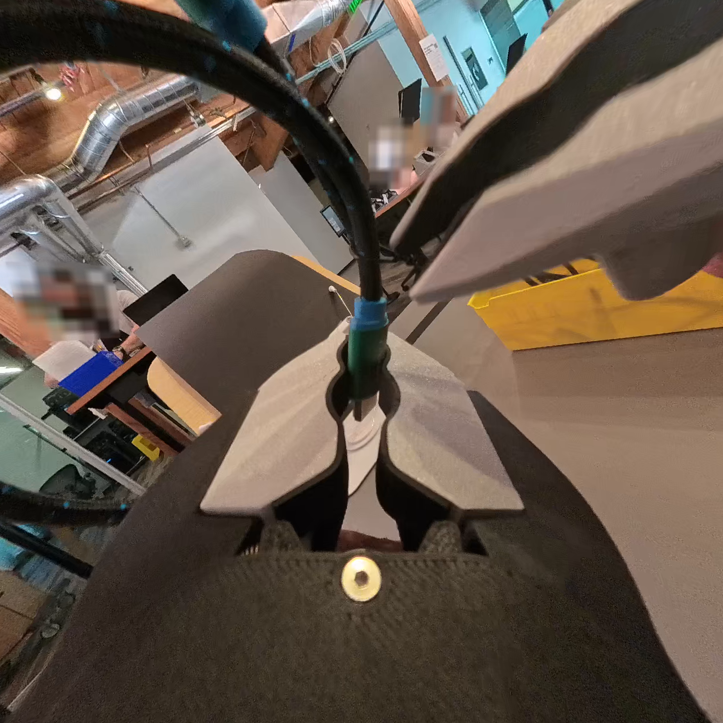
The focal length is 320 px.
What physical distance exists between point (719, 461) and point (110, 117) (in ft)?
12.77

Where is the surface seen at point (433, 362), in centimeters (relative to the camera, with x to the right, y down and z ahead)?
(2.4, 0.0, 10.5)

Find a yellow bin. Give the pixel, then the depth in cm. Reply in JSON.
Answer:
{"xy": [598, 310], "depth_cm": 34.5}

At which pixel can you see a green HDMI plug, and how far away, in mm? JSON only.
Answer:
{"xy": [364, 359], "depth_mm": 101}

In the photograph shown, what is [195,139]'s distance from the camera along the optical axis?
4092 mm

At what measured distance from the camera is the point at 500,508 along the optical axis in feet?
0.21

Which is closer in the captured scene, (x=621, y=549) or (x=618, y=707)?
(x=618, y=707)

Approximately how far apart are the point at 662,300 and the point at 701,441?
13.7 centimetres

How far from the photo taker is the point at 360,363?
10.2 centimetres

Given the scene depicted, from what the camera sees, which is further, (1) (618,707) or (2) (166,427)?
(2) (166,427)

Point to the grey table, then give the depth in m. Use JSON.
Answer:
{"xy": [598, 432], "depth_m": 0.301}

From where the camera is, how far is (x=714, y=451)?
23.5 centimetres

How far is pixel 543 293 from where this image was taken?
0.36 metres

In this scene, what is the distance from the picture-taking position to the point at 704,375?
27.7 cm

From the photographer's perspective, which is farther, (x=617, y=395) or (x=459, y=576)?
(x=617, y=395)

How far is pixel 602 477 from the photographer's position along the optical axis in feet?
0.89

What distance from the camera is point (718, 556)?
0.644ft

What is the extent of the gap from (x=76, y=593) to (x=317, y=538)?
4.14m

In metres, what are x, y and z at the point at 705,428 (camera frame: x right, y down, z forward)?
(0.273, 0.053, 0.249)

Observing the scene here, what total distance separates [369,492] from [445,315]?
434mm
